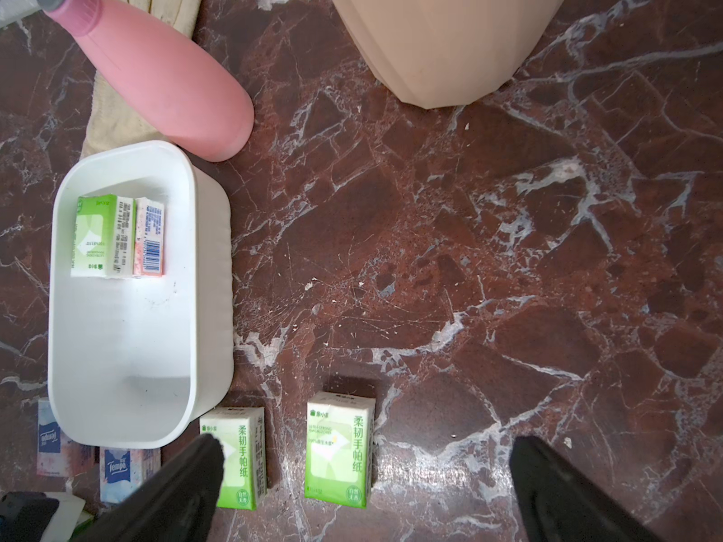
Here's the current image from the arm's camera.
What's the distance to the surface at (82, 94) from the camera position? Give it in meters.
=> 0.397 m
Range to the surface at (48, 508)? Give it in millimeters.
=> 245 mm
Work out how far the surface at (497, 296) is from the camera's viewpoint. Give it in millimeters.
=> 251 mm
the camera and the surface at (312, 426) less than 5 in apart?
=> no
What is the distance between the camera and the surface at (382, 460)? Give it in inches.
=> 10.4 in
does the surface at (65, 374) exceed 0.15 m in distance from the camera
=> yes
